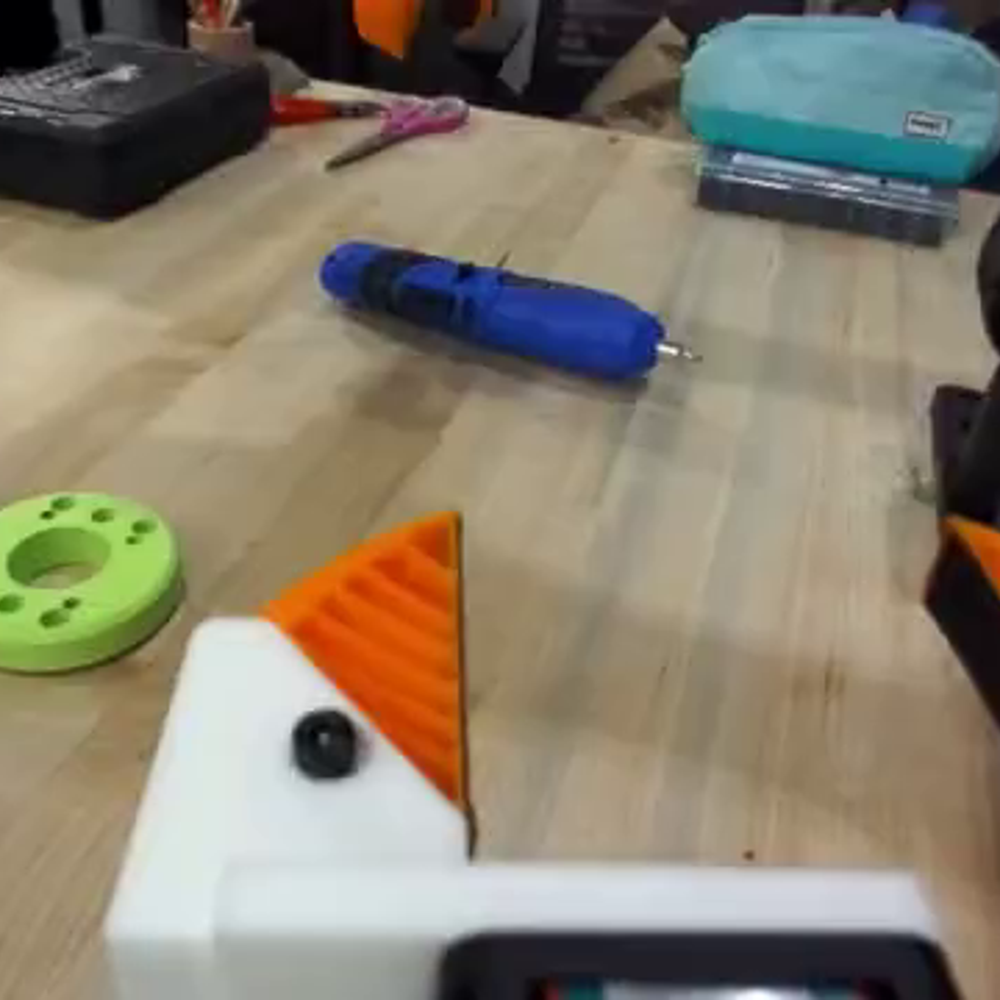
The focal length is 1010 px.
> How far is it from the teal pouch at (845, 87) over to the screwdriver at (484, 301)?
Somewhere around 376 mm.
> To pick up the screwdriver, how wide is it across?
Probably around 48 mm.
> If you measured the screwdriver with a tape, what would you get along its longest side?
Roughly 225 mm.
> Which of the screwdriver and the teal pouch is at the front, depth-wise?
It's the screwdriver.
